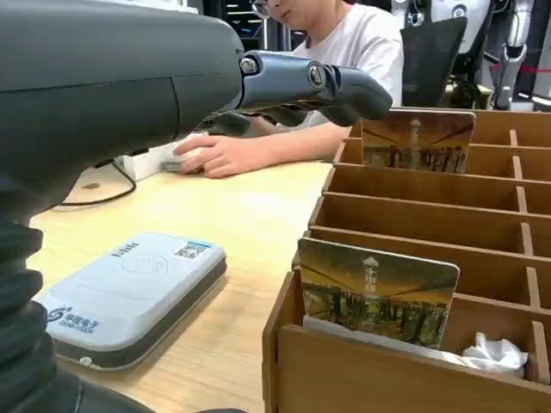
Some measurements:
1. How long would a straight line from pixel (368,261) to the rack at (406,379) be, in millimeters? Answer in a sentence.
The real-world distance between pixel (368,261) and the rack at (406,379) is approximately 46 millimeters.
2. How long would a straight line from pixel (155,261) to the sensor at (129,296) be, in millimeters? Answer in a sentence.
The real-world distance between pixel (155,261) and the sensor at (129,296) is approximately 38 millimeters.
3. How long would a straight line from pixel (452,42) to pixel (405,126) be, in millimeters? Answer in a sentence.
The real-world distance between pixel (452,42) and pixel (405,126) is approximately 693 millimeters.
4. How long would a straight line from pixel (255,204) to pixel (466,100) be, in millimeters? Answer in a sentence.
The real-world distance between pixel (255,204) and pixel (466,100) is approximately 1449 millimeters.
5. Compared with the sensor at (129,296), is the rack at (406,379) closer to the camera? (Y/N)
Y
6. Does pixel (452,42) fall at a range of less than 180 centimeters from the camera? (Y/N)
Y
